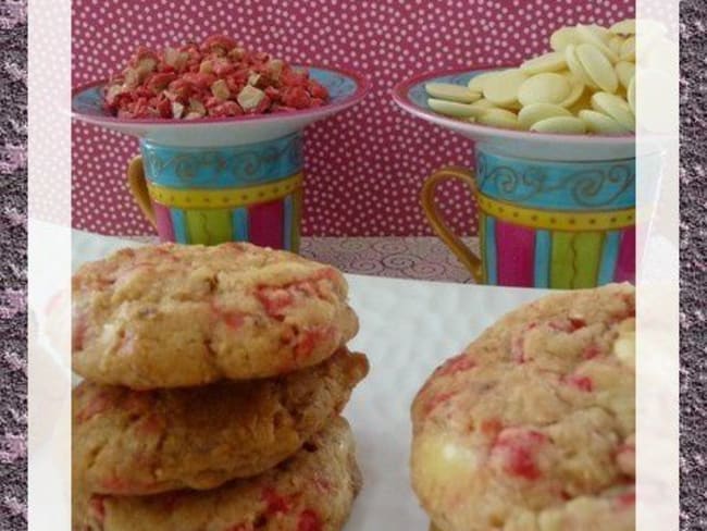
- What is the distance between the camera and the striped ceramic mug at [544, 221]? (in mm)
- Roughly 486 mm from the viewpoint.
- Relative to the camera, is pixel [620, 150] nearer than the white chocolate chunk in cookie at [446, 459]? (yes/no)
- No.
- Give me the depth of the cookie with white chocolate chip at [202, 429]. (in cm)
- It's 34.9 cm away.
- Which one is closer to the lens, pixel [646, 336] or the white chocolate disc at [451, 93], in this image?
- It's pixel [646, 336].
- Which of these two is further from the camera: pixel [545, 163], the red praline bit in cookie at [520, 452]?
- My answer is pixel [545, 163].
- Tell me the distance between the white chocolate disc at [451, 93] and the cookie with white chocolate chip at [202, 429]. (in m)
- ~0.197 m
